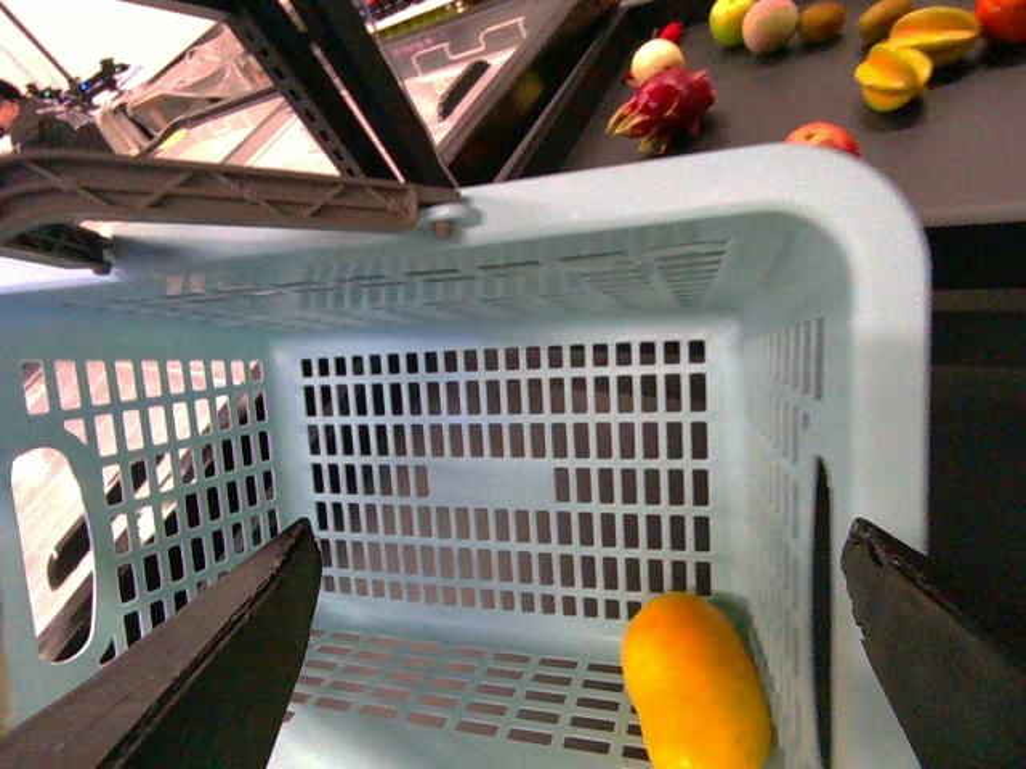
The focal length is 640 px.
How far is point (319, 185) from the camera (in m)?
0.171
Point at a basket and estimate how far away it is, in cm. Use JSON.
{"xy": [483, 483], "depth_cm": 42.0}
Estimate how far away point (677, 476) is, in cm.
38.1
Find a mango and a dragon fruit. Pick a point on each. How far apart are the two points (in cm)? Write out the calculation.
Mango: at (693, 681), depth ≈ 29.5 cm
Dragon fruit: at (666, 104), depth ≈ 92.9 cm
Offset across the image ≈ 57.3 cm
Depth offset = 92.9 − 29.5 = 63.4 cm
Total distance = √(offset across the image² + depth offset²) = √(57.3² + 63.4²) = 85.5 cm
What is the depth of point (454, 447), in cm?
42.6
